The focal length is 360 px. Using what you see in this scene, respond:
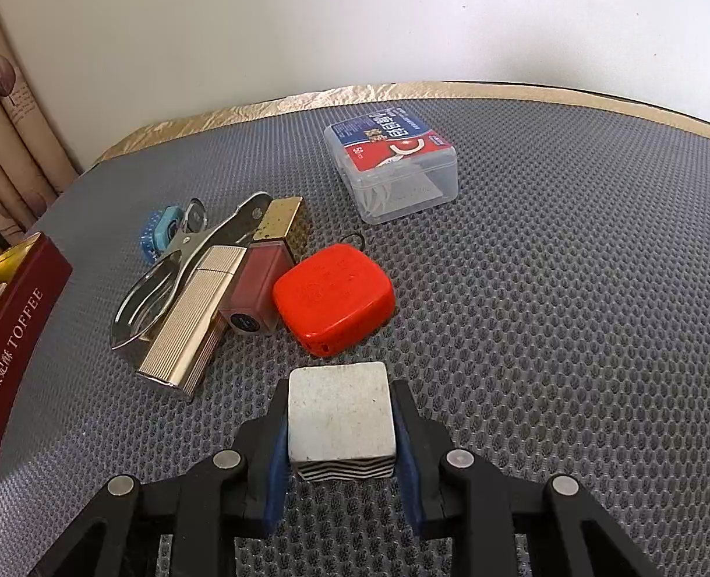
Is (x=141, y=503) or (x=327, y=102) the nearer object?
(x=141, y=503)

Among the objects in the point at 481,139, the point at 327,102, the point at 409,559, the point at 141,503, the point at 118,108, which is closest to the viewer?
the point at 141,503

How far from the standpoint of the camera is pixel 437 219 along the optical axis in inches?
7.51

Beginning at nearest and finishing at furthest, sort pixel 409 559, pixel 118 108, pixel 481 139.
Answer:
pixel 409 559 → pixel 481 139 → pixel 118 108

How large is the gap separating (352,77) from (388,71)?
0.04 m

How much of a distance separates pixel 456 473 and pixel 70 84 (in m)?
0.88

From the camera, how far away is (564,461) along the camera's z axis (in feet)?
0.31

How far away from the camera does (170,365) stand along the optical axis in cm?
13.5

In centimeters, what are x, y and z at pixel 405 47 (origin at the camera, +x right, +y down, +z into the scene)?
(5.9, -27.2, 33.8)

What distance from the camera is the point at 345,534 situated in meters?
0.10

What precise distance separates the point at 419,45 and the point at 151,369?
15.70 inches

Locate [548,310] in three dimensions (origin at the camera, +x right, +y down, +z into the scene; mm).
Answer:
(81, 9, 135)

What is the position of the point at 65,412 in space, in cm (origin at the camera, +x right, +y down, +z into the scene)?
(-17.1, 7.2, 15.2)

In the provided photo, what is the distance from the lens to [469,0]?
27.3cm

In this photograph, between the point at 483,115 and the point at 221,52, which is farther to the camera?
the point at 221,52

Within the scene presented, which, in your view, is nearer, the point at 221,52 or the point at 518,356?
the point at 518,356

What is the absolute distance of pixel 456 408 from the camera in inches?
4.71

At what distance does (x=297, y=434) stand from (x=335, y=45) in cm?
42.3

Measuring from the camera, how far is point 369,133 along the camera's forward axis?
20.4 centimetres

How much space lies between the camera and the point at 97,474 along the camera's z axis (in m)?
0.12

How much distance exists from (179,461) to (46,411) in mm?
127

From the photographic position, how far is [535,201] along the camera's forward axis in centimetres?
17.9

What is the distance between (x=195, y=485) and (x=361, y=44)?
1.432 ft
